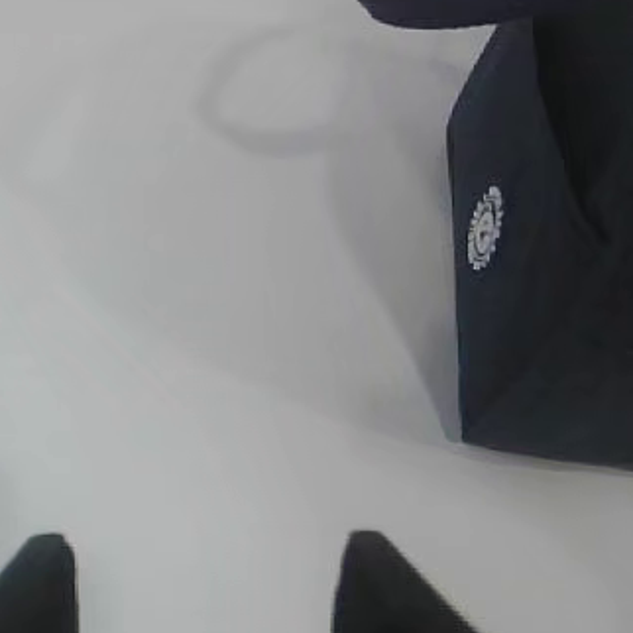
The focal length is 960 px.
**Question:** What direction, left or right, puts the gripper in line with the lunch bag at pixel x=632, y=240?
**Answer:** Right

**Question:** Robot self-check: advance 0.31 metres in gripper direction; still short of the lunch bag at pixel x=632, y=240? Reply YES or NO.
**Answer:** NO

